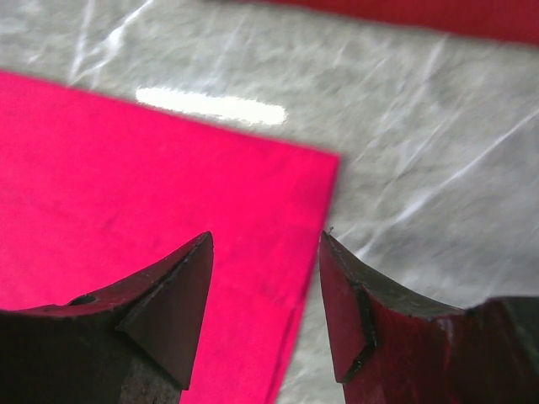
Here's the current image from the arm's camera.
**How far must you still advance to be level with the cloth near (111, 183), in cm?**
8.0 cm

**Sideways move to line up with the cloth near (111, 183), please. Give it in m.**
left 0.114 m

